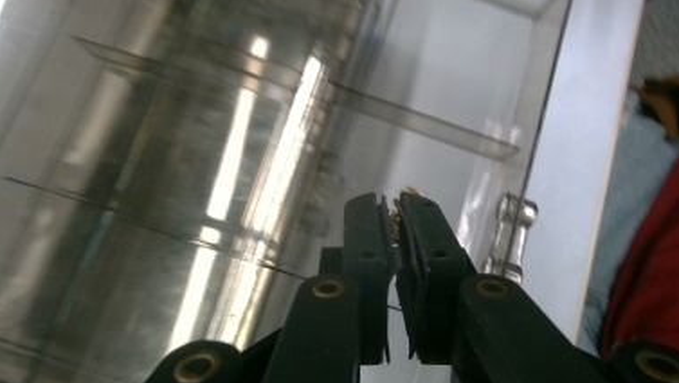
Find the depth of the surface at <562, 324>. Answer in cm.
21.8

What's the range from the camera to the surface at <388, 92> (cm)?
24.0

I'd like the distance from the camera to the surface at <642, 47>. Answer in cm.
101.4

Depth of the surface at <159, 33> from the viewer (cm)?
23.9

What's the spatial distance between the surface at <159, 33> and the surface at <642, 47> (cm)?
123.1

Tell me if the surface at <40, 189> is nearer to the camera than 51 cm.
yes

Report the depth value at the surface at <172, 106>. Answer in cm.
23.1

